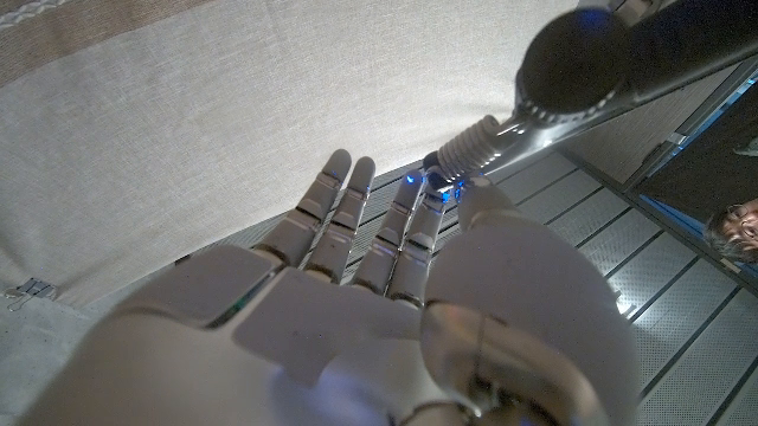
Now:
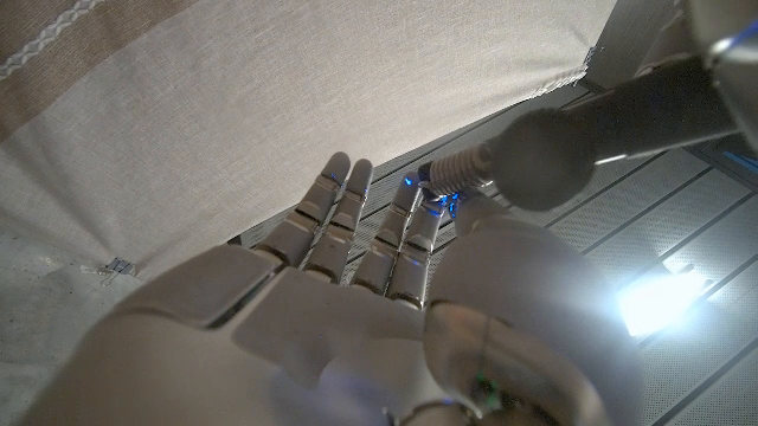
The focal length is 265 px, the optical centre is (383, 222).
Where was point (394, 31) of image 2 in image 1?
[358, 68]
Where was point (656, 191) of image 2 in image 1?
[590, 225]
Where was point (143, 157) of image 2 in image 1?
[82, 168]
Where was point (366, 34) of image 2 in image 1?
[331, 68]
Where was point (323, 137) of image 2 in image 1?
[286, 160]
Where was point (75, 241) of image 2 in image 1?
out of view
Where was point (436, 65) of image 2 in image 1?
[396, 102]
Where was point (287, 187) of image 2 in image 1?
[245, 207]
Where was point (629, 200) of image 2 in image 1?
[568, 233]
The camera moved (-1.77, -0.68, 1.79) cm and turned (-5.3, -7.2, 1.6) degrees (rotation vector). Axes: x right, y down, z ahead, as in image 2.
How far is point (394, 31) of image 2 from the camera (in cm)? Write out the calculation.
In image 1: (358, 68)
Lens distortion: small, but non-square pixels can throw off triangulation
Depth by eye: about 55.1 cm
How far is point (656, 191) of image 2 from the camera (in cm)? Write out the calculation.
In image 1: (590, 225)
Lens distortion: small
With the camera's turn undone = (590, 225) rotated by (5.3, 7.2, -1.6) degrees = (651, 192)
Disparity in x = 651 - 656 = -5 px, too small to triangulate
Depth by eye: about 148.8 cm
